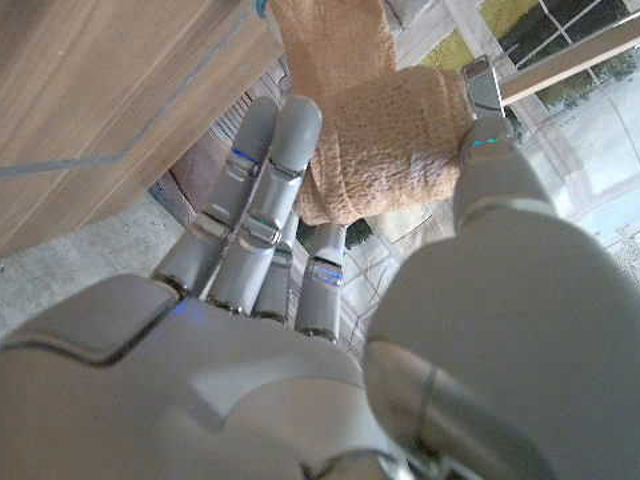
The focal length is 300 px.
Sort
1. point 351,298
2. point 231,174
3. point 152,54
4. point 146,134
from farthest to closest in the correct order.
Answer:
point 351,298 → point 146,134 → point 152,54 → point 231,174

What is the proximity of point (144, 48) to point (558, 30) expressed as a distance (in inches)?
26.93

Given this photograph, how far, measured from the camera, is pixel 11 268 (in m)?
0.41

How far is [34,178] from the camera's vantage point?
0.998 feet

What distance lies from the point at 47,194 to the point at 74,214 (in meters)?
0.14

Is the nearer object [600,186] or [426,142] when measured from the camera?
[426,142]

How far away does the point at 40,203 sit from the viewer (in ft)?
1.18

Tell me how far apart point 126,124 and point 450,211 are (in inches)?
25.68

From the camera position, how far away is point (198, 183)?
0.70 metres

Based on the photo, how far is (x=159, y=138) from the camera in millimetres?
484

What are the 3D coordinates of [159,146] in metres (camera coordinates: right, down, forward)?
(-0.294, -0.158, 0.514)

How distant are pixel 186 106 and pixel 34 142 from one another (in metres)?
0.24

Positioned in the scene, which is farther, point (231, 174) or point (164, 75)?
point (164, 75)

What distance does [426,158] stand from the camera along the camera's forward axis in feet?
0.38

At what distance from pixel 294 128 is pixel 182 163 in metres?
0.68

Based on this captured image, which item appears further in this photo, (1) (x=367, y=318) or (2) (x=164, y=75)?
(1) (x=367, y=318)

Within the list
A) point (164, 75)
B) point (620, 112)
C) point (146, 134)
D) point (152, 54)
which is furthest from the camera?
point (620, 112)

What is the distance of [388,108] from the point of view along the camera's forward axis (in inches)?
4.56

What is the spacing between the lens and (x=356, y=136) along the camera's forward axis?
0.383ft

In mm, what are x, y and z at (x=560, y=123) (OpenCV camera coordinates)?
(443, -200, 614)

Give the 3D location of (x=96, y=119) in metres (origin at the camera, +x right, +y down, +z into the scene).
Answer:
(-0.251, -0.125, 0.309)

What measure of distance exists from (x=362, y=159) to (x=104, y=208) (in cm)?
64.3

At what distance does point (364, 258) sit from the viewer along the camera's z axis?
0.79m
